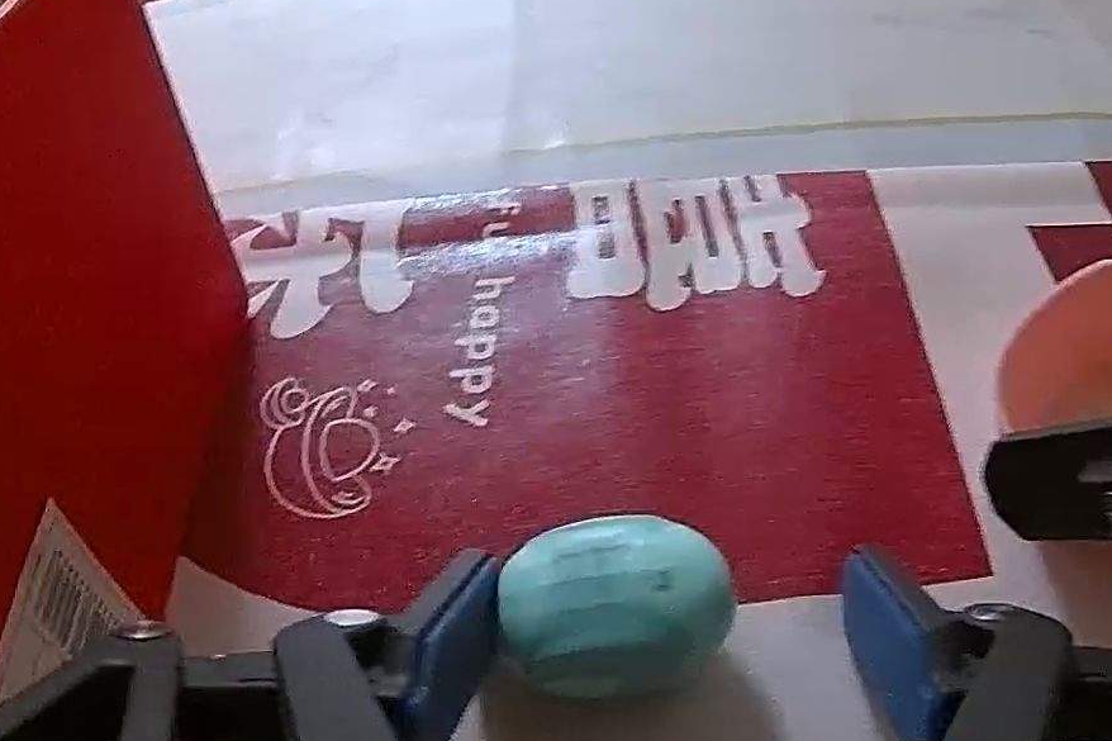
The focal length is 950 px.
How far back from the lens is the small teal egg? 14.2 cm.
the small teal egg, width 3.8 cm.
